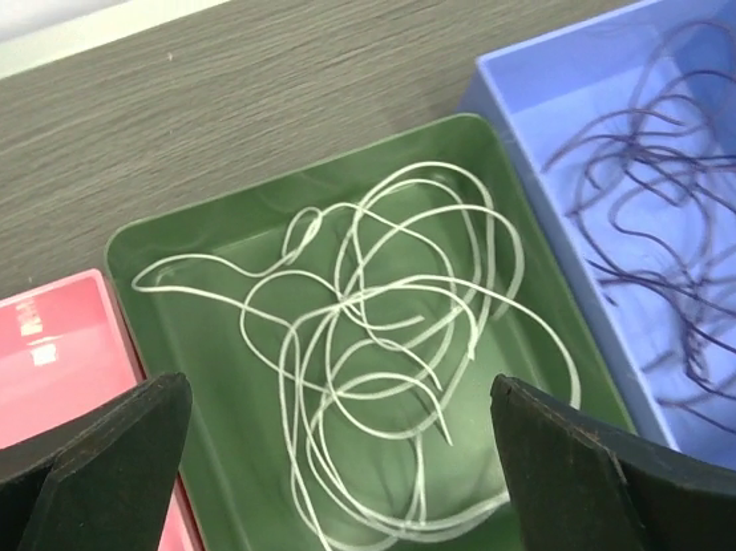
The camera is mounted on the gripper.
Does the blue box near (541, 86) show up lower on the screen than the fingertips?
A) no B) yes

A

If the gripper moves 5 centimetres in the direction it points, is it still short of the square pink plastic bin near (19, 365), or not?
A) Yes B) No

A

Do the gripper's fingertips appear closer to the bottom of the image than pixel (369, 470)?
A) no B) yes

A

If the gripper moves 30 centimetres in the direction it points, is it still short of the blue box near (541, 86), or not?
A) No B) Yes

A

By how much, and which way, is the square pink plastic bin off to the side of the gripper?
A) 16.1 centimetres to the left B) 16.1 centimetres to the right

A

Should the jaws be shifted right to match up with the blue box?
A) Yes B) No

A

